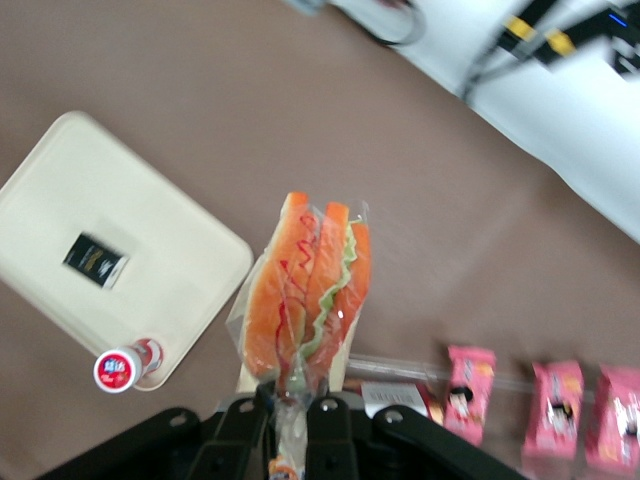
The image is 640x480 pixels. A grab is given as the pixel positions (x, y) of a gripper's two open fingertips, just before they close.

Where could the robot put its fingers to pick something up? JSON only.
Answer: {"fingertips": [[82, 278], [104, 230]]}

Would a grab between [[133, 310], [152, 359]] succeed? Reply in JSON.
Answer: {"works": false, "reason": "finger_hits_object"}

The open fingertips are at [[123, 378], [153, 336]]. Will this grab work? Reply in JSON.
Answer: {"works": false, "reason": "finger_hits_object"}

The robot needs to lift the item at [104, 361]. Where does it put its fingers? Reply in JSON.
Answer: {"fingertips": [[117, 339], [140, 389]]}

